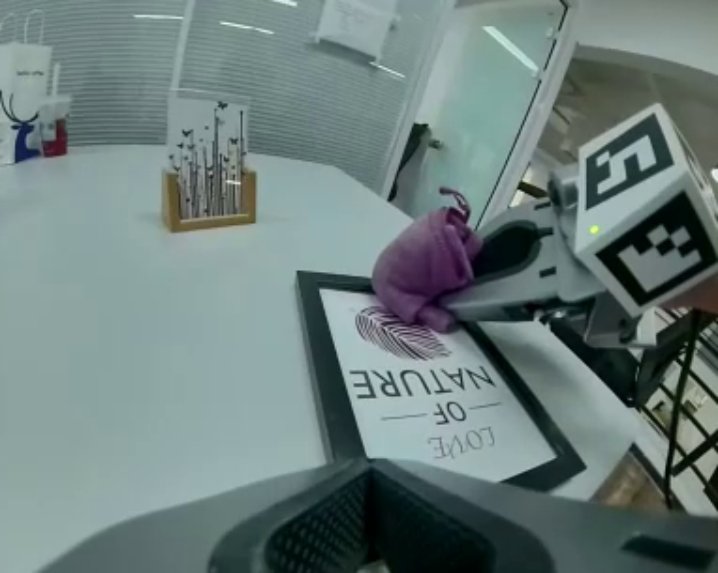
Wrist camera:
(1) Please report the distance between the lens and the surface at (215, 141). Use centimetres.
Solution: 27.6 cm
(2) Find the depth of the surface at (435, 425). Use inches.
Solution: 5.5 in
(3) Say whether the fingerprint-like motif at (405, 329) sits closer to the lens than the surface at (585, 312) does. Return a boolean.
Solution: false
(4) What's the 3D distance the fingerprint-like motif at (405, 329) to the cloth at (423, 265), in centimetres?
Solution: 5.1 cm
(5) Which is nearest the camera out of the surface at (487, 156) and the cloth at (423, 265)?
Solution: the cloth at (423, 265)
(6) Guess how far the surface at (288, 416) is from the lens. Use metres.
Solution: 0.129 m
